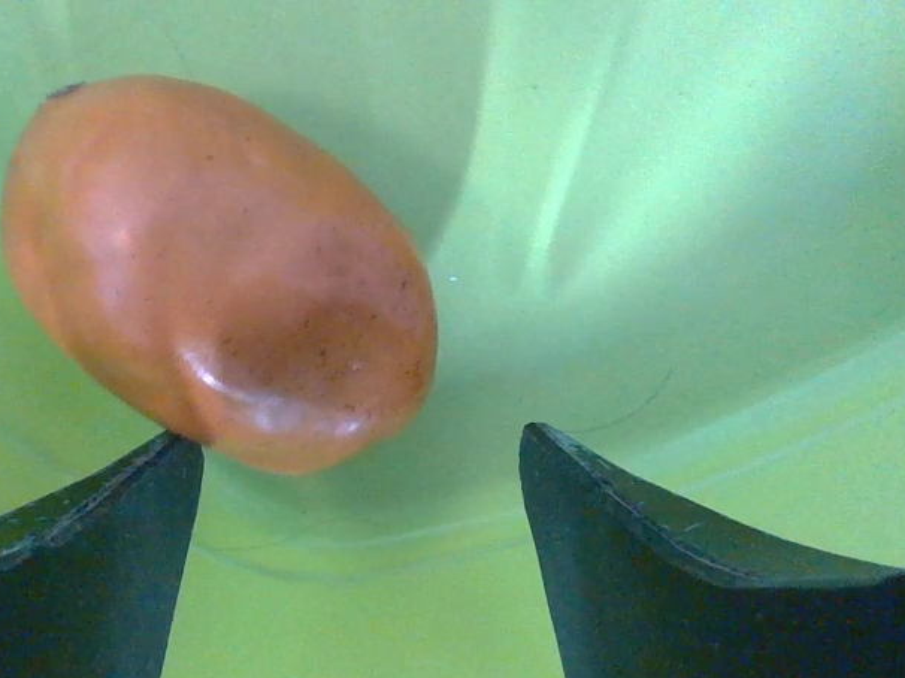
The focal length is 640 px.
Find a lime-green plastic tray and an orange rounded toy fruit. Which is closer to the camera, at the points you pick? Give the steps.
Lime-green plastic tray: pixel (680, 178), depth ≈ 14.8 cm
Orange rounded toy fruit: pixel (218, 272), depth ≈ 10.4 cm
Comparison: 10.4 < 14.8
Answer: orange rounded toy fruit
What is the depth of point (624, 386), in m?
0.176
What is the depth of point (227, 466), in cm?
17.9
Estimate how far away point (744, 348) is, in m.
0.171
